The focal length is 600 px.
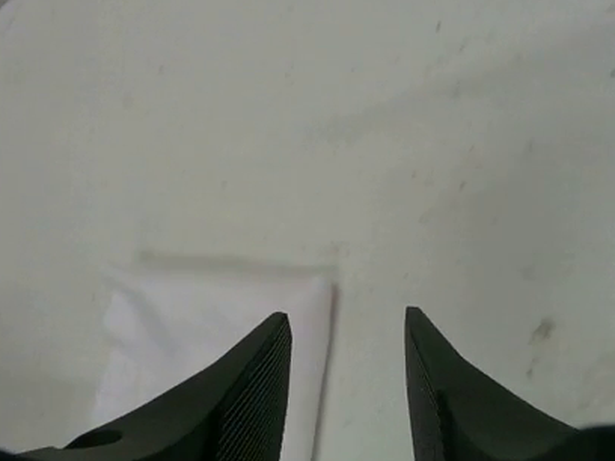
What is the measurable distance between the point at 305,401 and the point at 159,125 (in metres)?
0.236

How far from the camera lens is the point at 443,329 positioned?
10.16 inches

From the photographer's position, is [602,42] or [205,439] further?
[602,42]

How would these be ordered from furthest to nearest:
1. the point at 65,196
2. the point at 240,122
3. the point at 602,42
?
1. the point at 65,196
2. the point at 240,122
3. the point at 602,42

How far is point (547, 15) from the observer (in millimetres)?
256

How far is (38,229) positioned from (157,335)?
7.90 inches

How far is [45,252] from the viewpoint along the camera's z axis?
506 millimetres

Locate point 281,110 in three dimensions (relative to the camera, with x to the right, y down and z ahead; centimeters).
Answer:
(-1.5, -7.1, 35.6)

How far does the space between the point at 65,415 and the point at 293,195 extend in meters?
0.248

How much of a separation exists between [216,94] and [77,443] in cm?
34.6

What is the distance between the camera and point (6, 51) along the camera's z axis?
651 mm

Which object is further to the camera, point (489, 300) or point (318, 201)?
point (318, 201)

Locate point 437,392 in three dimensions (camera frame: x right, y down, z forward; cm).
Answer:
(2.0, 2.5, 9.0)

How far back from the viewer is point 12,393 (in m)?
0.496

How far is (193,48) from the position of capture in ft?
1.404

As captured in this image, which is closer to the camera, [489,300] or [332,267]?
[489,300]

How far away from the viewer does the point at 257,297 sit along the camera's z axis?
0.336m

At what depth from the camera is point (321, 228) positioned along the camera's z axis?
316mm

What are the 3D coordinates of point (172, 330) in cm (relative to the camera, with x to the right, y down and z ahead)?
(-8.3, 6.3, 37.9)

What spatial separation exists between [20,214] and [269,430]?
50.1 cm

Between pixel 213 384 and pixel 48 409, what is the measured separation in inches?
16.25

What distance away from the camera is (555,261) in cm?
23.2

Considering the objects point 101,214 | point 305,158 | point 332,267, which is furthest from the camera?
point 101,214
